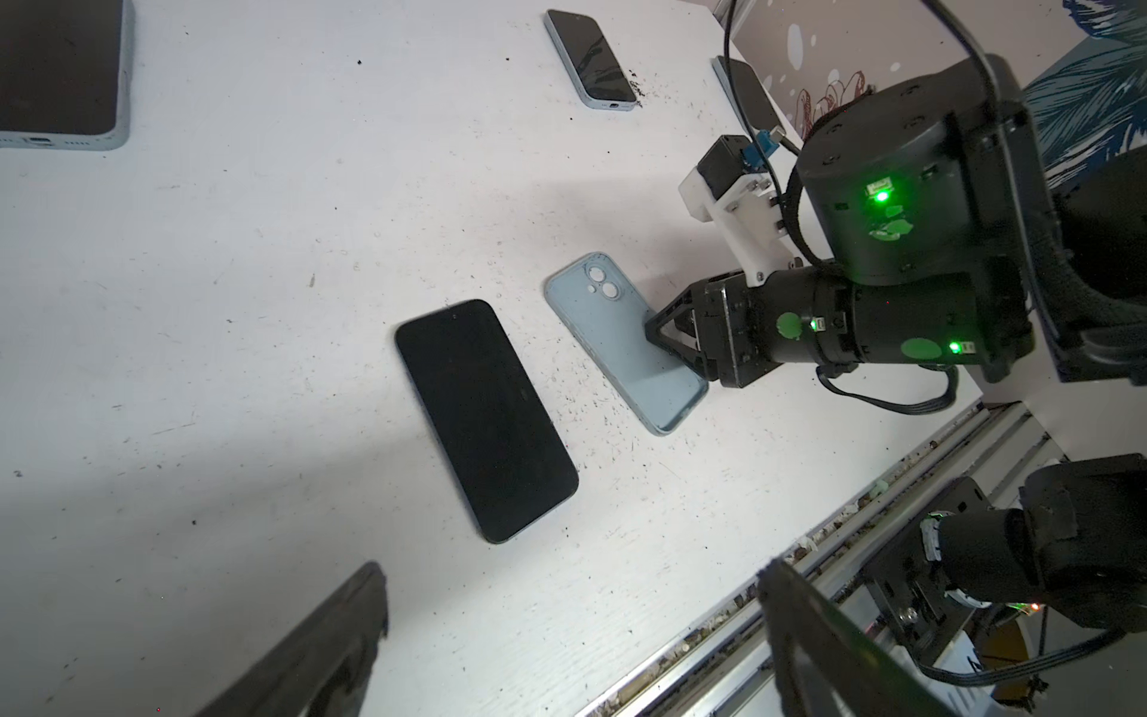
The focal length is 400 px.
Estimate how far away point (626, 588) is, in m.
0.259
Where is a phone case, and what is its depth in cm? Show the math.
Position in the image: (603, 317)
Opposite edges: (568, 266), (686, 415)
Span in the image = √((686 - 568)² + (415 - 266)²) = 190 px
Real span ≈ 15.4 cm
Depth = focal length · real span / span in the image = 400 · 15.4 / 190 = 32.4 cm
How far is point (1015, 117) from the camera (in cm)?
13.7
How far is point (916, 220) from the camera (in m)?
0.159
